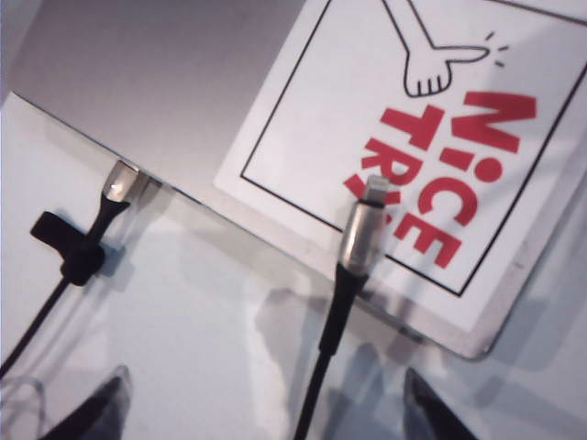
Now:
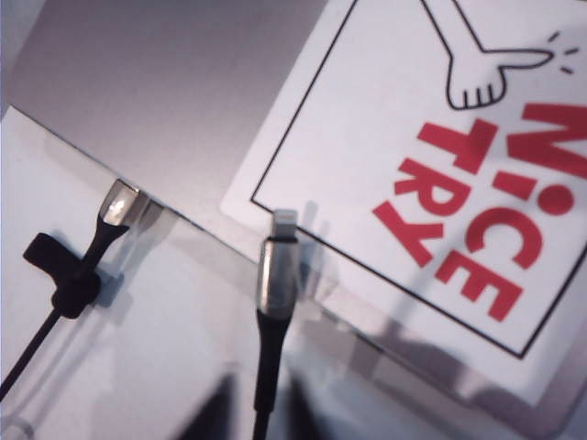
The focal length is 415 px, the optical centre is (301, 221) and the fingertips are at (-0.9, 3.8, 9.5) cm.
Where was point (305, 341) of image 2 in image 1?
[287, 295]
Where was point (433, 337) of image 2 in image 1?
[392, 284]
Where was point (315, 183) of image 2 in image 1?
[296, 161]
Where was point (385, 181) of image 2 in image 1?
[354, 157]
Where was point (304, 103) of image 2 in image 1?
[285, 92]
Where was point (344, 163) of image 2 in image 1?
[319, 143]
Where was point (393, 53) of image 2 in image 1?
[360, 49]
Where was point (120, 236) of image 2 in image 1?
[122, 212]
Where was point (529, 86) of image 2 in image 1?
[470, 77]
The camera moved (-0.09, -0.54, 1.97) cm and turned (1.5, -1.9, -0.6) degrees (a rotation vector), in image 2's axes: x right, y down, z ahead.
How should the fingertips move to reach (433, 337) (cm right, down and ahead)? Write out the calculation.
Same point in image 1: (392, 284)
Lens distortion: small
With the camera's turn undone = (392, 284) rotated by (-1.5, 1.9, 0.6) degrees = (406, 297)
Disparity in y = 297 - 337 = -40 px
Pixels from centre = 297 - 221 = 76 px
Depth = (focal length · move down - pixels from centre · move ahead) / disparity = (415 · (-0.54) - 76 · 1.97) / (-40) = (-224.1 - 149.72) / (-40) = -373.82 / (-40) = 9.3 cm
Right of the camera = (x - centre x) · depth / focal length = (433 - 301) · 9.3 / 415 = 3.0 cm
Down from the camera = (y - centre y) · depth / focal length = (337 - 221) · 9.3 / 415 = 2.6 cm
Offset = (right, down, depth) - fingertips = (3.0, 2.6, 9.3) - (-0.9, 3.8, 9.5) = (3.9, -1.2, -0.2) cm
Would closing now pinch that exact spot? maybe
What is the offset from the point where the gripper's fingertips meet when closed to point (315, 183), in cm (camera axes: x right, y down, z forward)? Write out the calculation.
Same point in image 1: (296, 161)
Lens distortion: small
With the camera's turn undone = (296, 161) rotated by (-1.5, 1.9, 0.6) degrees = (310, 172)
Disparity in y = 172 - 183 = -11 px
Pixels from centre = 172 - 221 = -49 px
Depth = (focal length · move down - pixels from centre · move ahead) / disparity = (415 · (-0.54) - (-49) · 1.97) / (-11) = (-224.1 - (-96.53)) / (-11) = -127.57 / (-11) = 11.6 cm
Right of the camera = (x - centre x) · depth / focal length = (315 - 301) · 11.6 / 415 = 0.4 cm
Down from the camera = (y - centre y) · depth / focal length = (183 - 221) · 11.6 / 415 = -1.1 cm
Offset = (right, down, depth) - fingertips = (0.4, -1.1, 11.6) - (-0.9, 3.8, 9.5) = (1.3, -4.9, 2.1) cm
Would closing now pinch that exact spot? no
